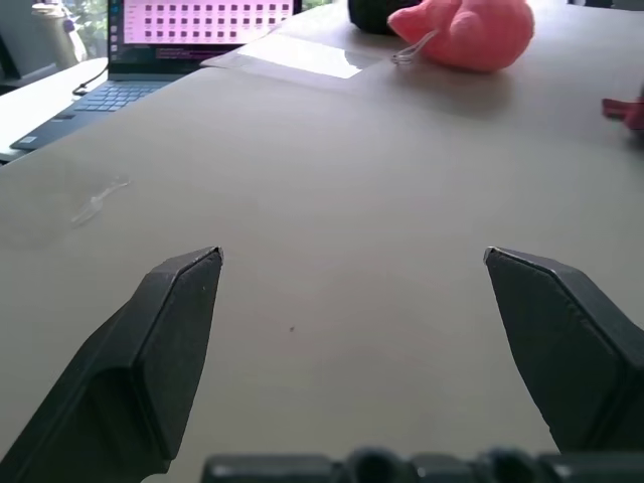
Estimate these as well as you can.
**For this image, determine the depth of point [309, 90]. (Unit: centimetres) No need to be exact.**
about 32 centimetres

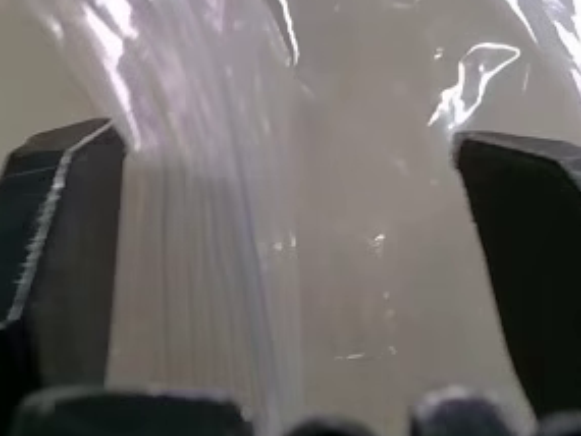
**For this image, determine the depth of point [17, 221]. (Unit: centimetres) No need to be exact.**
about 7 centimetres

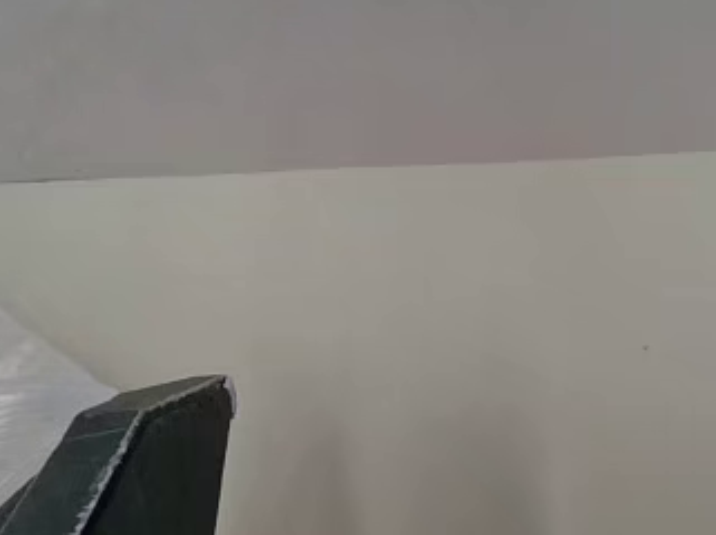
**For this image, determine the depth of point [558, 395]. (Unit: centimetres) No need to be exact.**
about 15 centimetres

